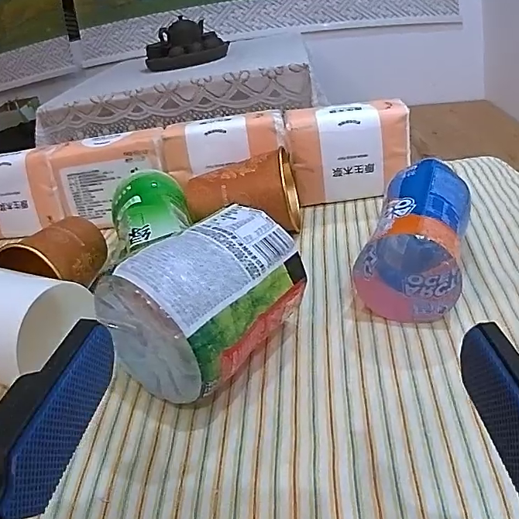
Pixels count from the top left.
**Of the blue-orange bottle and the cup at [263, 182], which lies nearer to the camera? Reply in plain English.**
The nearer one is the blue-orange bottle.

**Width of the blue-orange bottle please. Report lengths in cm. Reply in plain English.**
About 5.3 cm across.

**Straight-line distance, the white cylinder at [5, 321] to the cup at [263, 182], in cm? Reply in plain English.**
Estimated: 22.6 cm.

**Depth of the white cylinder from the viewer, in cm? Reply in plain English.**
The camera is 22.3 cm from the white cylinder.

